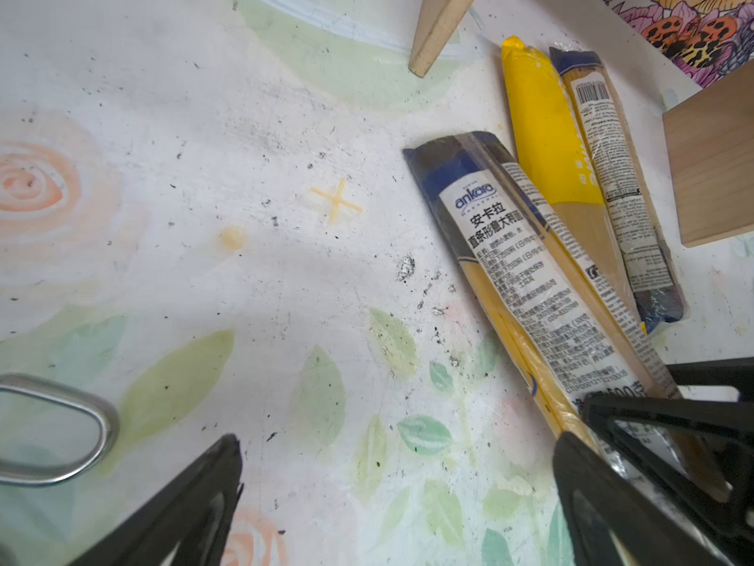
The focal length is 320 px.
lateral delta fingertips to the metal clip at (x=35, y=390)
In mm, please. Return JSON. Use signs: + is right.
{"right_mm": -139}
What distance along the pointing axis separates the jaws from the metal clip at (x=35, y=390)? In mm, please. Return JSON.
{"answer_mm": 31}
